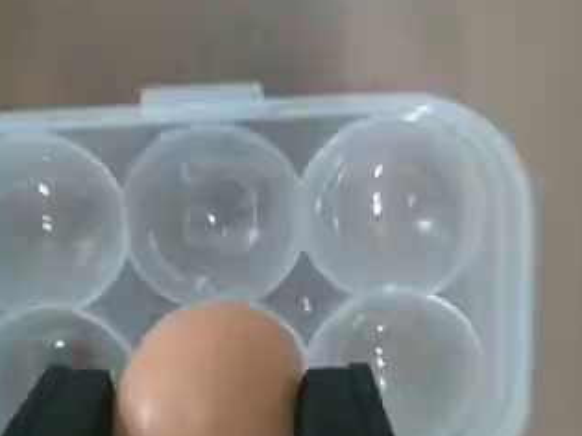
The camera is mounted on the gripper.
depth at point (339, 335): 0.206 metres.
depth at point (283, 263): 0.199 metres.
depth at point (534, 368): 0.230 metres.
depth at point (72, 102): 0.209 metres.
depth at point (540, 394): 0.232 metres.
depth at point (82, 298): 0.198 metres.
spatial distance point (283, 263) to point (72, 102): 0.079 metres.
